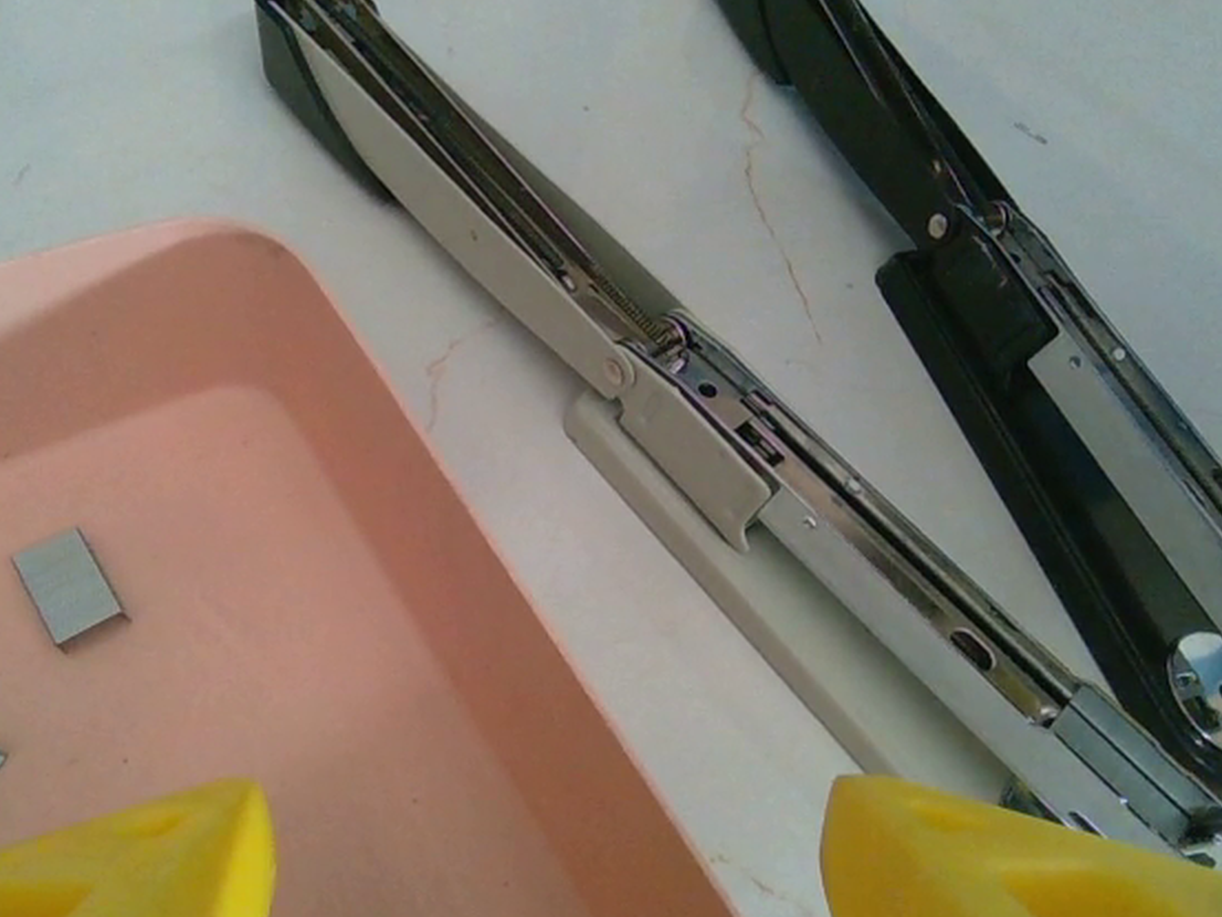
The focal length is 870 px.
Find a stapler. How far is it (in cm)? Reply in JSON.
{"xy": [710, 434], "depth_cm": 17.2}
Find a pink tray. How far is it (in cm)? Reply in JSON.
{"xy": [356, 412], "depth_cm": 15.9}
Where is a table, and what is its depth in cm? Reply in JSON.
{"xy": [27, 102], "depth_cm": 21.8}
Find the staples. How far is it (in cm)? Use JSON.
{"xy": [65, 584], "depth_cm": 15.7}
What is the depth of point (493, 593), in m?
0.139
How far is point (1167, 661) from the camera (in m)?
0.191
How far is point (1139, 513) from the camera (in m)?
0.194
